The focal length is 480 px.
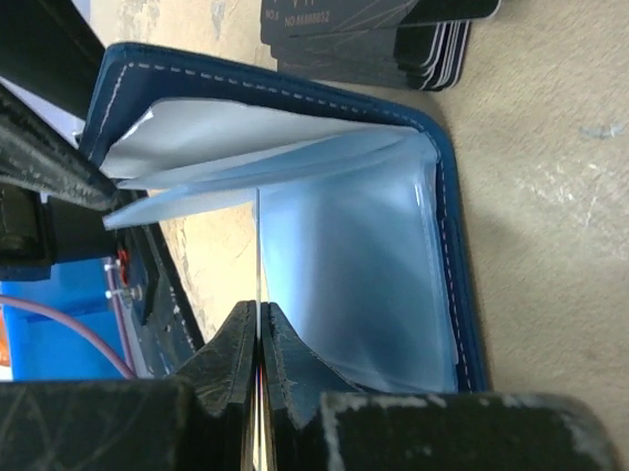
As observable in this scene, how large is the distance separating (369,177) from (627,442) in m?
0.082

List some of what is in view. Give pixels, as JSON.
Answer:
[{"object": "thin card", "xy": [259, 246]}]

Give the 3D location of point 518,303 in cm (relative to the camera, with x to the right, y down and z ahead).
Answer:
(4.6, 1.5, 11.4)

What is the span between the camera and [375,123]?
0.395 feet

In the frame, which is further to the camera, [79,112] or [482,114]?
[79,112]

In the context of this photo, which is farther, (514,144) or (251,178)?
(251,178)

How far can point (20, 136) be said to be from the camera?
10.6 cm

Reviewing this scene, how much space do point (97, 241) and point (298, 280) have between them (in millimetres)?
295

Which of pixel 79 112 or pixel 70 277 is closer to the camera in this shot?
pixel 79 112

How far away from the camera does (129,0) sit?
36.0 cm

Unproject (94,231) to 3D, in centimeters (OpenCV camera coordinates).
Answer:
(-19.2, -0.4, 40.4)

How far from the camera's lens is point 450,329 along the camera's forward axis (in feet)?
0.405

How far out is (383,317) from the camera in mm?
142

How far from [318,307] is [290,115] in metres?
0.078

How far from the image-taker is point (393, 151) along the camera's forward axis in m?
0.127

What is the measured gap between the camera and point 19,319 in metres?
0.483

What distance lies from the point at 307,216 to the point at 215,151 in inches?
1.88

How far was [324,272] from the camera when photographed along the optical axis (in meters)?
0.164
